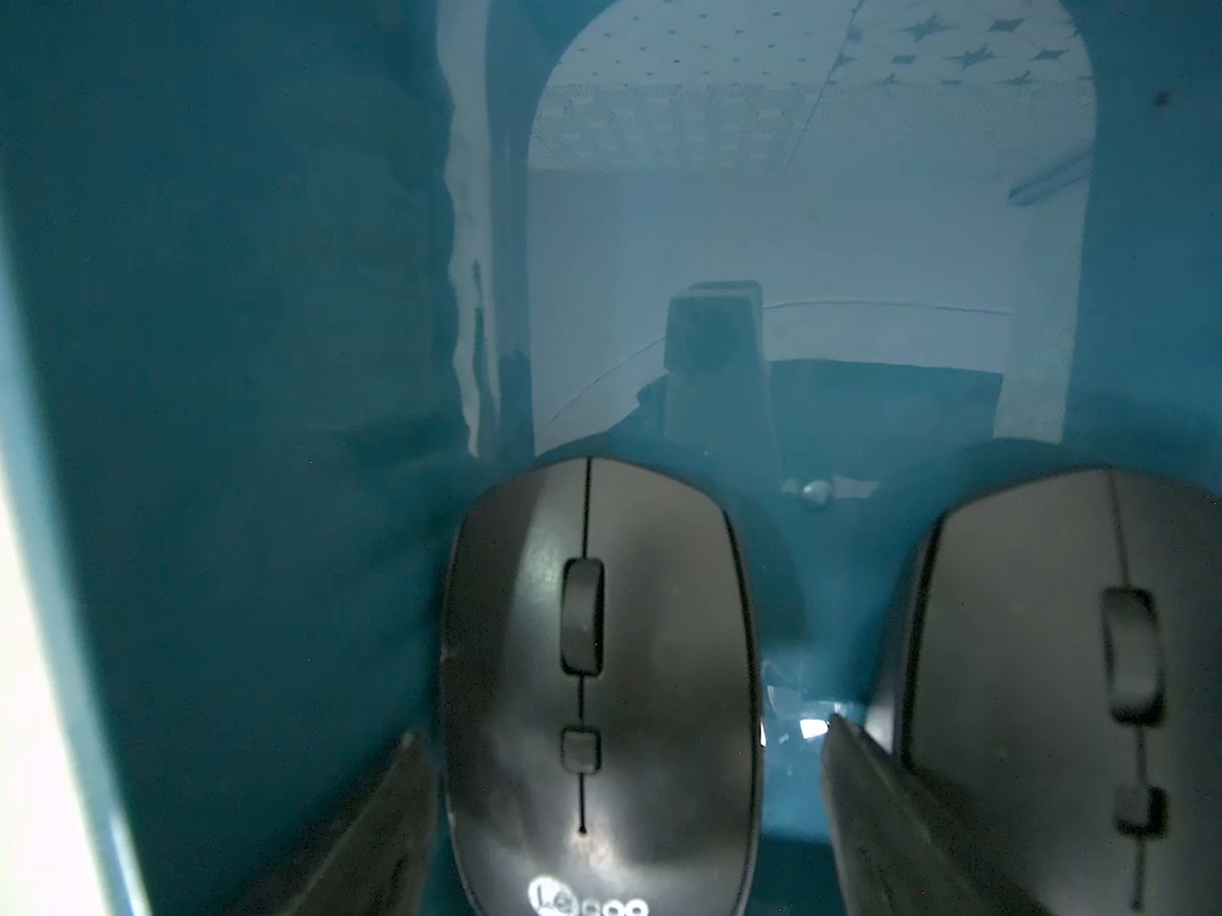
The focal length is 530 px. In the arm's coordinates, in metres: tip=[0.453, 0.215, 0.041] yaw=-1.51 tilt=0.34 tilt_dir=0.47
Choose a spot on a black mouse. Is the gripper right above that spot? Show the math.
Black mouse: at (598, 646)
Going straight down, the gripper lands at: (627, 759)
Error right in the image: about -0.004 m
Error up in the image: about 0.024 m
Image right, in the arm's axes = (cos(yaw), sin(yaw)) = (cos(-1.51), sin(-1.51)) = (0.061, -0.998)
Image up, in the arm's axes = (-sin(yaw), cos(yaw)) = (0.998, 0.061)
Move = error right * image right + error up * image up = -0.004 * (0.061, -0.998) + 0.024 * (0.998, 0.061) = (0.024, 0.005) m
Goal = tip + move = (0.453, 0.215) + (0.024, 0.005) = (0.477, 0.220) m
Distance to move = sqrt(0.024^2 + 0.005^2) = 0.025 m
Lined up (within 0.02 m)? 0.025 >= 0.02, so no
